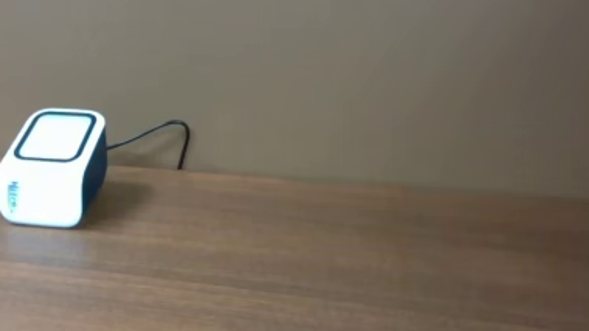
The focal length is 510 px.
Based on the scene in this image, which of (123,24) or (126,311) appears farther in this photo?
(123,24)

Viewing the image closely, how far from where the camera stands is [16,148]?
471mm

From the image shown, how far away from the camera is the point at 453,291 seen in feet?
1.429

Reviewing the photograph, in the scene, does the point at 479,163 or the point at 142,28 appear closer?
the point at 142,28

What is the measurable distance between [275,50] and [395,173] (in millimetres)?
204

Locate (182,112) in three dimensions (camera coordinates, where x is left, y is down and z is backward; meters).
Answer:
(0.135, -0.064, -0.598)

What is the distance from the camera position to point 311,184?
0.606 m

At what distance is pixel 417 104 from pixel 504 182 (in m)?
0.144

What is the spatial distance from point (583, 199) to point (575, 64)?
153mm

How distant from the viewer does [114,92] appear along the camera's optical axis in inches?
23.13

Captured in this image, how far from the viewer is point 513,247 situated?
0.513 meters

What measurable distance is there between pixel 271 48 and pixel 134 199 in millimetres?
226

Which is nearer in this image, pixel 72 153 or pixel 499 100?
pixel 72 153

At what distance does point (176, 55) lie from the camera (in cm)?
57.1

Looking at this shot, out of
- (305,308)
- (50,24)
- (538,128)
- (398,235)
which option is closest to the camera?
(305,308)

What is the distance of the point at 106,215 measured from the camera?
0.498 metres

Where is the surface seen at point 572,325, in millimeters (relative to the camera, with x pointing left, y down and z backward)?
(-207, 122, -412)

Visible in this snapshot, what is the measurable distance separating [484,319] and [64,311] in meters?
0.322

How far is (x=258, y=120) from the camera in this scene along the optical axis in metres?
0.603

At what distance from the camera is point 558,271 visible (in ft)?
1.575

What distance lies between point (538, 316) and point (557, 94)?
0.275 metres

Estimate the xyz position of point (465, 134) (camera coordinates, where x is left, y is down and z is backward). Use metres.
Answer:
(-0.189, -0.034, -0.611)

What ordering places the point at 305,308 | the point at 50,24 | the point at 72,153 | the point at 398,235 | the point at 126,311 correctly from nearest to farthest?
the point at 126,311 → the point at 305,308 → the point at 72,153 → the point at 398,235 → the point at 50,24
